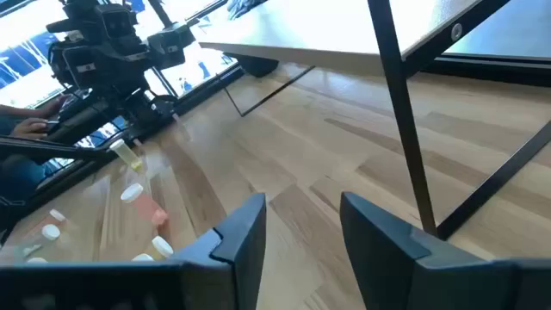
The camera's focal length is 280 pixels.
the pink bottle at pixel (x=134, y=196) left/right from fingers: 19 centimetres left
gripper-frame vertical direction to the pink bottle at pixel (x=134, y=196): down
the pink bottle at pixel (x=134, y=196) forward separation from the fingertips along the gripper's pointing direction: 20 centimetres
